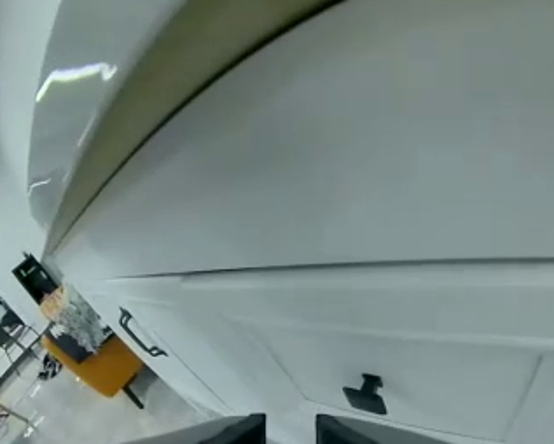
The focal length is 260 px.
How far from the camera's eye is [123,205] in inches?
7.40

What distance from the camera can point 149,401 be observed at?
976mm

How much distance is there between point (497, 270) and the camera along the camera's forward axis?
0.244 feet

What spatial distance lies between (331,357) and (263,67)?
0.538 ft

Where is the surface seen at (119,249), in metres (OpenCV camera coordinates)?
(-0.159, 0.021, 0.248)

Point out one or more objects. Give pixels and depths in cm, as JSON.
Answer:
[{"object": "white cabinet", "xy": [470, 170], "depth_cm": 6.6}]

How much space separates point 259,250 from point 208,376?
13.71 inches

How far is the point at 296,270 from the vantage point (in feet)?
0.439

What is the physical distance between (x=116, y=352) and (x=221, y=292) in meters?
1.071

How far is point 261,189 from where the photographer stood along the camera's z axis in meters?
0.113

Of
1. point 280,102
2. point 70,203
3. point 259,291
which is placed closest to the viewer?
point 280,102

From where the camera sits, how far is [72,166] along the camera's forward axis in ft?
0.402

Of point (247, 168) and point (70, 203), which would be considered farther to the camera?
point (70, 203)

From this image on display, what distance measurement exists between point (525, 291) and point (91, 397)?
193.5cm

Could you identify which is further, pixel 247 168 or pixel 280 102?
pixel 247 168

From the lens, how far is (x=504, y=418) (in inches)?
3.90

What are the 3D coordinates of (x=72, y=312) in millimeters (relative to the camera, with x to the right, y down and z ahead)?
(-803, 305, 850)

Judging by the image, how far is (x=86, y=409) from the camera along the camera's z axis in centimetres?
109.9
